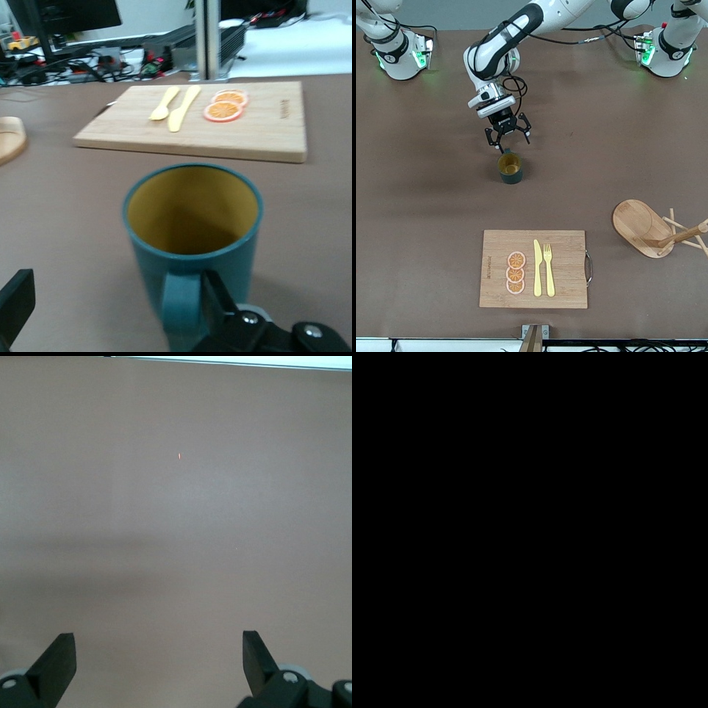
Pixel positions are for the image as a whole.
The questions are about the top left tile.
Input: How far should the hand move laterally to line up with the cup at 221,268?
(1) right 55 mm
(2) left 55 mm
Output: 1
